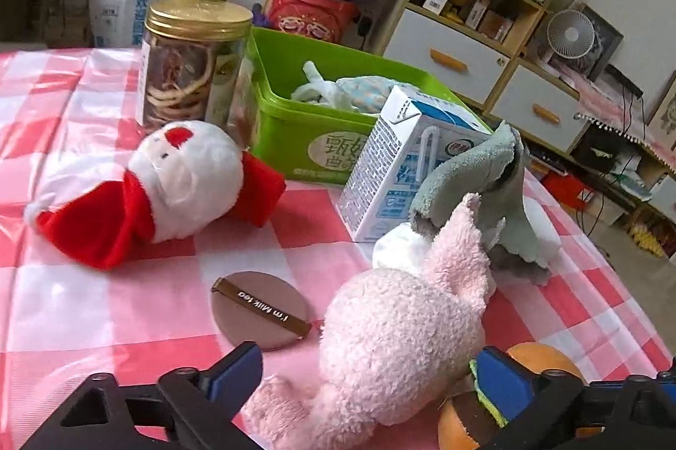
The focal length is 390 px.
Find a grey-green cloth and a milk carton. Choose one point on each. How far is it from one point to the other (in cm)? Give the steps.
Grey-green cloth: at (482, 181), depth ≈ 23.8 cm
Milk carton: at (398, 170), depth ≈ 23.8 cm
Gap in the image plane ≈ 5.4 cm
Depth gap = 23.8 − 23.8 = 0.0 cm
Distance = √(gap in the image plane² + depth gap²) = √(5.4² + 0.0²) = 5.4 cm
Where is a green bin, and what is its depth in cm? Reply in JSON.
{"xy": [321, 117], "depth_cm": 25.5}
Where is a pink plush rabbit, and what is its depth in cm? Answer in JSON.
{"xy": [398, 336], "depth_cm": 15.2}
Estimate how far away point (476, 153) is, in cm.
22.8
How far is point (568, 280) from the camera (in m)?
0.37
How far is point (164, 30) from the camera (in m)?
0.20
